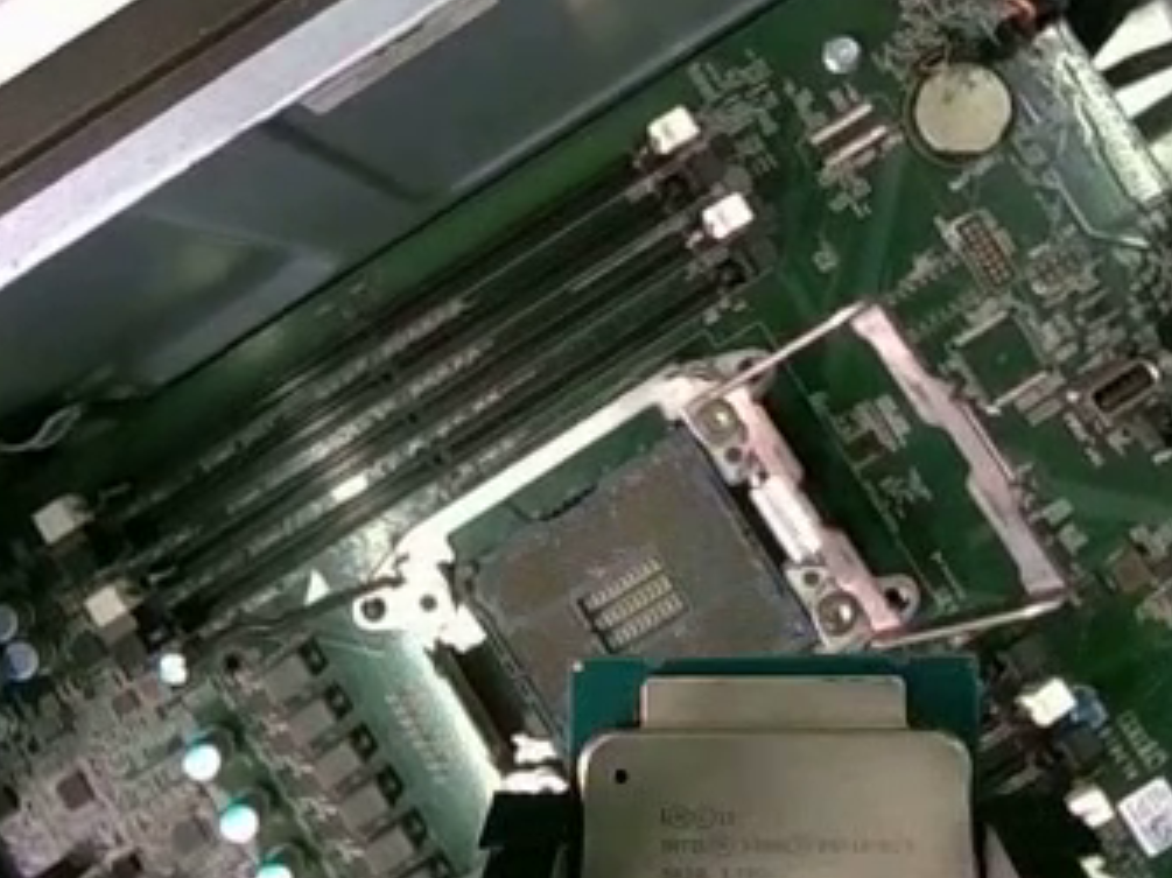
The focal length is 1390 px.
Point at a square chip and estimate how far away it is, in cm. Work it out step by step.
Position in the image: (648, 568)
Edges: (522, 680), (751, 533)
Apparent size = sqrt((751 - 522)**2 + (680 - 533)**2) = 272 px
Physical size ~ 5.7 cm
Distance from the camera = focal length * physical size / apparent size = 1390 * 5.7 / 272 = 29.1 cm
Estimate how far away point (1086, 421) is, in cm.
29.0
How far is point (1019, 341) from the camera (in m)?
0.292
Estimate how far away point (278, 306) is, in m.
0.294
